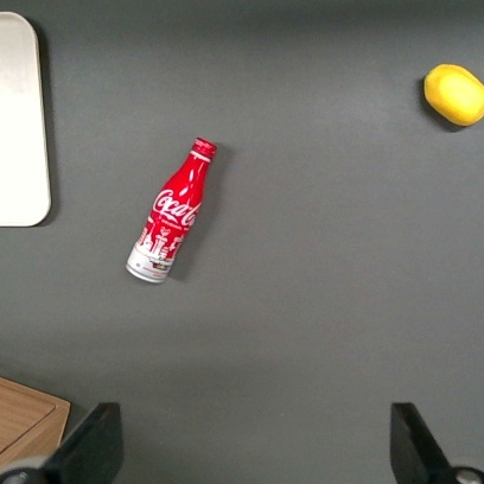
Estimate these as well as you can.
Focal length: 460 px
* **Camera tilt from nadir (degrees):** 10 degrees
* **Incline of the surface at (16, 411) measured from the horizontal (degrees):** 87 degrees
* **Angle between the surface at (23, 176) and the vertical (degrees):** 90 degrees
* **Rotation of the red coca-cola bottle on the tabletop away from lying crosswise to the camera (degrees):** 64 degrees
